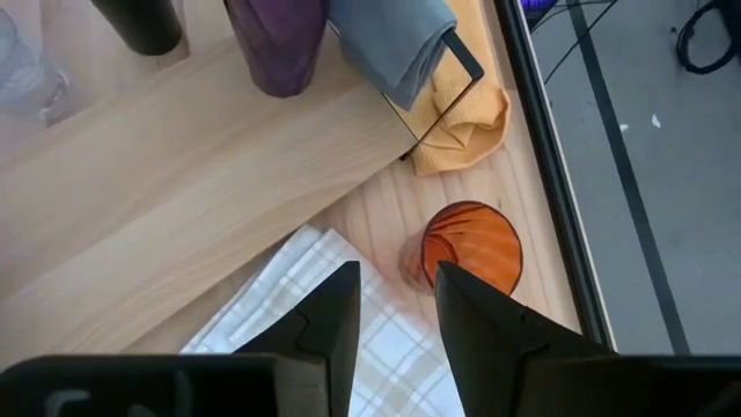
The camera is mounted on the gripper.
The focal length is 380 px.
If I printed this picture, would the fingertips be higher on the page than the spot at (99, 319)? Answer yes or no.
Yes.
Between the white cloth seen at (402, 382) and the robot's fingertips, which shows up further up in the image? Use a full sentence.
In the image, the robot's fingertips appear further up.
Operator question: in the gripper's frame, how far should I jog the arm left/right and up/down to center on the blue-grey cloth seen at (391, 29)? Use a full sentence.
Aligning the claw with the blue-grey cloth seen at (391, 29) in the gripper's frame takes 0.7 cm to the right and 8.4 cm up.
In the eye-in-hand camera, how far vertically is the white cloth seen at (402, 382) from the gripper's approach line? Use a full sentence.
To line the gripper up with the white cloth seen at (402, 382) in its own frame, it must move 22.9 cm down.
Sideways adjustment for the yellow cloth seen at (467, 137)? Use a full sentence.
Laterally, the yellow cloth seen at (467, 137) lies away from the gripper tips by 10.4 cm to the right.
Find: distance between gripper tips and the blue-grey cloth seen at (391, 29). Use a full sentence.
The gap from the gripper tips to the blue-grey cloth seen at (391, 29) is around 22.4 cm.
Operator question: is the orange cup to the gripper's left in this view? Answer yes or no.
no
